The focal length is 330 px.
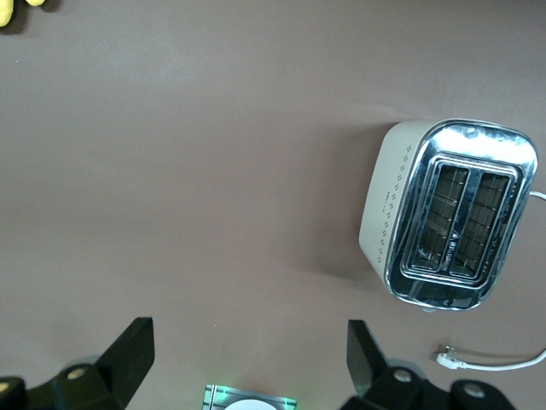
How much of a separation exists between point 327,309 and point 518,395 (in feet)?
1.471

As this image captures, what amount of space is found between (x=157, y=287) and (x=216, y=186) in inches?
9.26

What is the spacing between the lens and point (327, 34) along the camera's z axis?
53.7 cm

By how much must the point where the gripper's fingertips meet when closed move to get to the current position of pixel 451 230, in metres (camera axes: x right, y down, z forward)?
(0.241, -0.029, 0.264)

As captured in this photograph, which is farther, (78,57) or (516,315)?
(516,315)

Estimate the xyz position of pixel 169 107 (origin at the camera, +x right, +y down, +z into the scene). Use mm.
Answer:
(-183, -171, 567)

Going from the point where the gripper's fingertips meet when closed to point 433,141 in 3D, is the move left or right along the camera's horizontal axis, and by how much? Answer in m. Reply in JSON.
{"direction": "right", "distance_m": 0.203}

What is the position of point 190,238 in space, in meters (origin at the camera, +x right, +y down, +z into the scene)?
(-0.159, 0.061, 0.620)

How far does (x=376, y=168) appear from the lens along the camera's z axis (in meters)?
0.558

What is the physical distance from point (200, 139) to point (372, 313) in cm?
46.5

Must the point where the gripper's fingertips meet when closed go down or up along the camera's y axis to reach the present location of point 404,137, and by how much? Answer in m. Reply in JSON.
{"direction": "up", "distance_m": 0.158}

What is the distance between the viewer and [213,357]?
0.678 meters

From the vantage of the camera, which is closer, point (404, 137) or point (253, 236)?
point (404, 137)

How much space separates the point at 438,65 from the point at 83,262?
73.6 cm

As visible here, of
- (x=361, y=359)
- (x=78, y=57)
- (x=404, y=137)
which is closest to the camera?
(x=361, y=359)

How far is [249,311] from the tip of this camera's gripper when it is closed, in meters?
0.512

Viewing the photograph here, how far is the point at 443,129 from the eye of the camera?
0.396 m

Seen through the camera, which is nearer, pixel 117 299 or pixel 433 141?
pixel 433 141

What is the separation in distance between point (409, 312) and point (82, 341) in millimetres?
667

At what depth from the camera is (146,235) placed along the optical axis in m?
0.620

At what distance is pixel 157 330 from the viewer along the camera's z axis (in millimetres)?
666

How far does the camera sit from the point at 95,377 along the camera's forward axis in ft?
0.349

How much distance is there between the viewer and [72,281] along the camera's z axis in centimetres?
64.5

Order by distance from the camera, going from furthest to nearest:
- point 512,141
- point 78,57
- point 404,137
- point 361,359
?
point 78,57
point 404,137
point 512,141
point 361,359

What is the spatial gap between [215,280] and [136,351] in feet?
1.696

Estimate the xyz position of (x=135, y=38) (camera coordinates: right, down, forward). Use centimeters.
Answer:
(-23.3, -28.0, 54.4)

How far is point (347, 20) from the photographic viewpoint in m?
0.532
